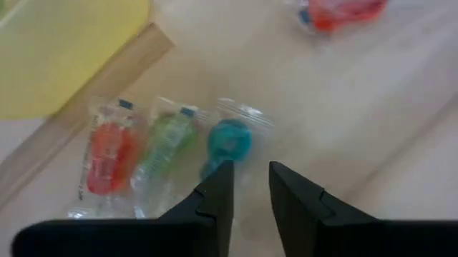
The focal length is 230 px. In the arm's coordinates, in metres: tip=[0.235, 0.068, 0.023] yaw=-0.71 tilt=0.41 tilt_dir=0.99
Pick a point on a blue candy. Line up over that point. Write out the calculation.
Blue candy: at (229, 140)
Spot straight below the gripper: (250, 164)
Offset right in the picture ≈ -0.012 m
Offset up in the picture ≈ 0.014 m
Picture right, in the arm's axes = (cos(yaw), sin(yaw)) = (cos(-0.71), sin(-0.71)) = (0.758, -0.652)
Picture up, in the arm's axes = (-sin(yaw), cos(yaw)) = (0.652, 0.758)
Move = offset right · picture right + offset up · picture up = -0.012 · (0.758, -0.652) + 0.014 · (0.652, 0.758) = (0.000, 0.018) m
Goal = tip + move = (0.235, 0.068) + (0.000, 0.018) = (0.235, 0.086) m
Distance to move = √(0.000² + 0.018²) = 0.018 m
Lined up before moving (within 0.02 m)? 0.018 < 0.02, so yes
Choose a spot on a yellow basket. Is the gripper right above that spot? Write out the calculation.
Yellow basket: at (64, 50)
Spot straight below the gripper: (250, 164)
Offset right in the picture ≈ -0.094 m
Offset up in the picture ≈ 0.060 m
Picture right, in the arm's axes = (cos(yaw), sin(yaw)) = (cos(-0.71), sin(-0.71)) = (0.758, -0.652)
Picture up, in the arm's axes = (-sin(yaw), cos(yaw)) = (0.652, 0.758)
Move = offset right · picture right + offset up · picture up = -0.094 · (0.758, -0.652) + 0.060 · (0.652, 0.758) = (-0.032, 0.107) m
Goal = tip + move = (0.235, 0.068) + (-0.032, 0.107) = (0.203, 0.175) m
Distance to move = √((-0.032)² + 0.107²) = 0.112 m
Lined up (within 0.02 m)? 0.112 ≥ 0.02, so no
